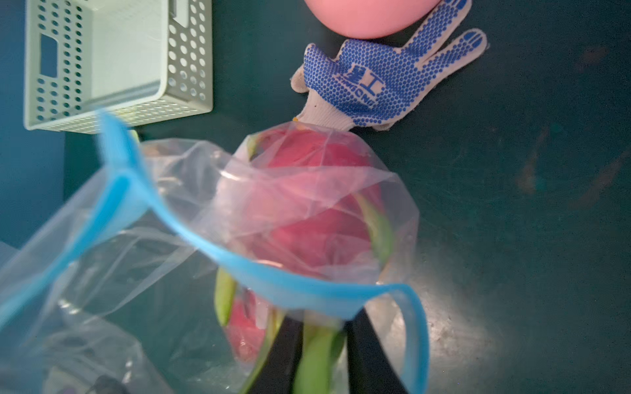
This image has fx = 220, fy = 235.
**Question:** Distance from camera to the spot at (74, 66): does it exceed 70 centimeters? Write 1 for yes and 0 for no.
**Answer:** 0

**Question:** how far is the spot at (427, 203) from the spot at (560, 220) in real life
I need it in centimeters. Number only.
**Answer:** 10.1

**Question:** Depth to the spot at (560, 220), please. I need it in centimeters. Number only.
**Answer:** 18.7

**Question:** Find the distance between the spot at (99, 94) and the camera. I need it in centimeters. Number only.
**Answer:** 42.6

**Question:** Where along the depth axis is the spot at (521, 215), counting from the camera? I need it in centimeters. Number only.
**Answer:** 19.6

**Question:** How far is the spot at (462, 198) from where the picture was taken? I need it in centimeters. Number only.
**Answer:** 21.2

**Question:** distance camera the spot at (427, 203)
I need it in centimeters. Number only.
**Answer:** 22.2

